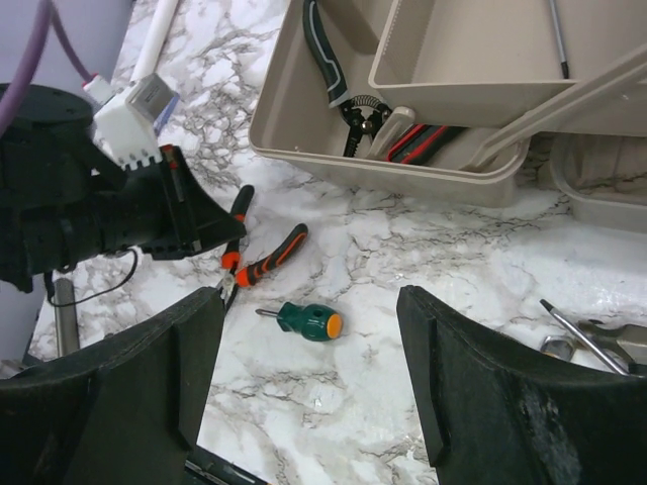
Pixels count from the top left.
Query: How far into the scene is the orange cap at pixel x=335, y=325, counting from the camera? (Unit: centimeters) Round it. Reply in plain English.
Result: From where the picture was taken, the orange cap at pixel x=335, y=325 is about 35 centimetres away.
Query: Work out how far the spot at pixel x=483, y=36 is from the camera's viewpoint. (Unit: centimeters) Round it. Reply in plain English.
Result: The spot at pixel x=483, y=36 appears at a camera distance of 23 centimetres.
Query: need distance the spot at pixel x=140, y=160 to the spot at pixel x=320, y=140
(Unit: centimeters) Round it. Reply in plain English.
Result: Measured point to point, the spot at pixel x=140, y=160 and the spot at pixel x=320, y=140 are 17 centimetres apart.
